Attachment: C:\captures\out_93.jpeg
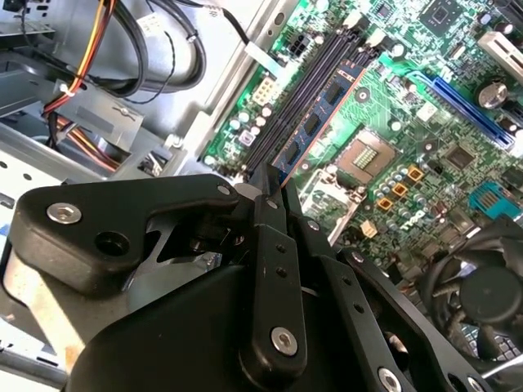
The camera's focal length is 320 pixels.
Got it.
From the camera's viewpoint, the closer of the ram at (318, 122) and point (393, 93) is the ram at (318, 122).
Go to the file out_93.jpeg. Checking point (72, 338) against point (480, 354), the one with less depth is point (72, 338).
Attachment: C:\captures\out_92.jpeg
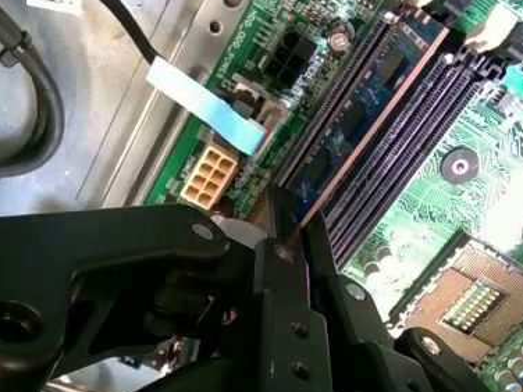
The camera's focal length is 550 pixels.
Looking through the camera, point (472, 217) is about 7.1in away.
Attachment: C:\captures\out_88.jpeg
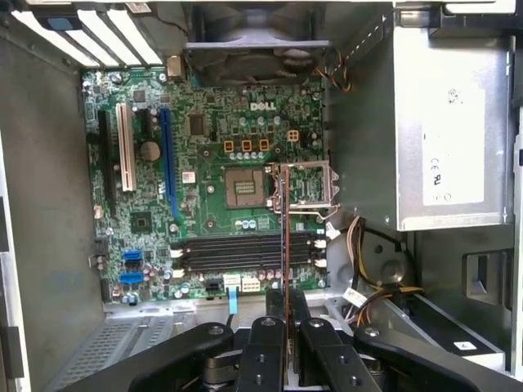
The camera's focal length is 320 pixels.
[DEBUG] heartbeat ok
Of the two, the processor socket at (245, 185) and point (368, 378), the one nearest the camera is point (368, 378).
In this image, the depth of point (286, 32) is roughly 7.7in.
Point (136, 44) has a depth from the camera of 10.5in.
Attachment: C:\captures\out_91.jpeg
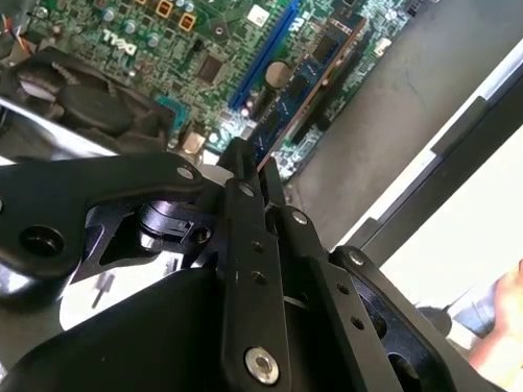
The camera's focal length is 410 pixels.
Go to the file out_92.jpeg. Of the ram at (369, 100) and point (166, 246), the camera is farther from the ram at (369, 100).
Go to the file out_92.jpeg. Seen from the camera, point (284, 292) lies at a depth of 4.4in.
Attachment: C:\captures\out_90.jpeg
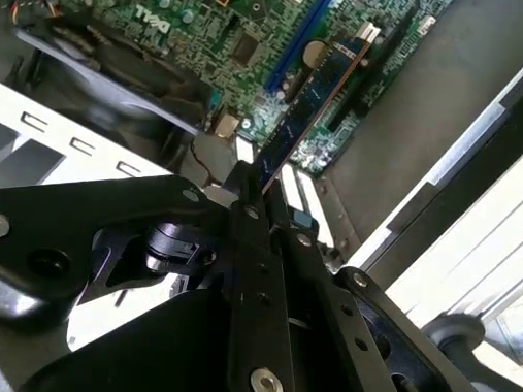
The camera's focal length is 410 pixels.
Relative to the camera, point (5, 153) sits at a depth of 13.0in.
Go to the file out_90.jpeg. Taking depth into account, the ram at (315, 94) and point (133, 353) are 4.4in apart.
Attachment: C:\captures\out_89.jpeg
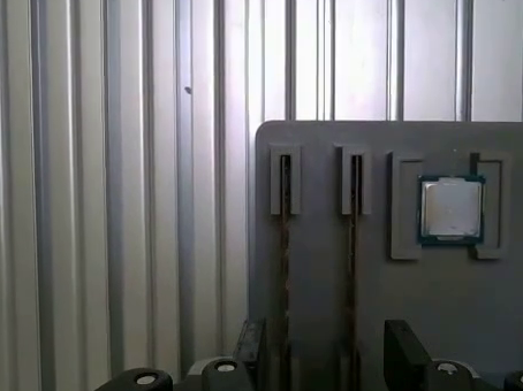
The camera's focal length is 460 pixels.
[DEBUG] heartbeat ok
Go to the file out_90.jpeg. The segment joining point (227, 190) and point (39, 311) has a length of 3.4in.
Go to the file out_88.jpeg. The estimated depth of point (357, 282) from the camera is 14.2in.
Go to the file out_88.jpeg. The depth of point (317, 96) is 13.3in.
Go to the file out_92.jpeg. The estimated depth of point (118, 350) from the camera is 4.1in.
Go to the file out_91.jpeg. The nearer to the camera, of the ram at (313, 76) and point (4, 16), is the ram at (313, 76).
